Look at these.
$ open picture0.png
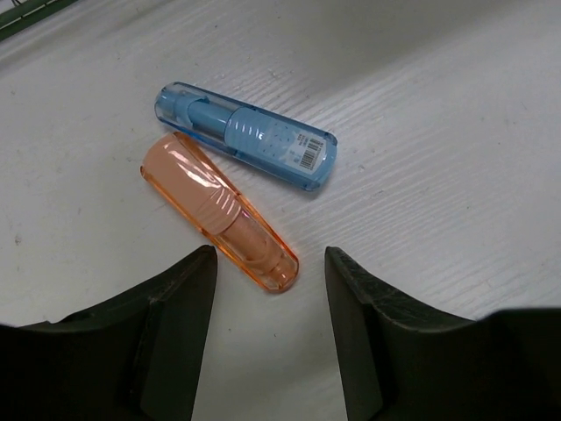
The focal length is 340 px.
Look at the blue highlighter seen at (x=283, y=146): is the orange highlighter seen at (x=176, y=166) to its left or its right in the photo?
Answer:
Left
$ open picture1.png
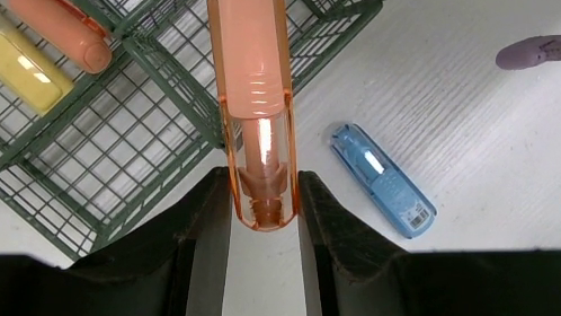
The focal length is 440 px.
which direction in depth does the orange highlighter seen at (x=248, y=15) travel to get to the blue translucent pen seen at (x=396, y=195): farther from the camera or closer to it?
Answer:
Farther
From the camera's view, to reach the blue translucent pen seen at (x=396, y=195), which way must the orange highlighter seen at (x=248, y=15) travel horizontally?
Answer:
Right
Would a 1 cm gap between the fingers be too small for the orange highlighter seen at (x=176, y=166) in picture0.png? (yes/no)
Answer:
Yes
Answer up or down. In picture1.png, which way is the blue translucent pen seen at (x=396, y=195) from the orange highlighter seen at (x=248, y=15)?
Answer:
Down
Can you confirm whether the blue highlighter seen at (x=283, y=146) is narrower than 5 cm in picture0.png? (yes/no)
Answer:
Yes
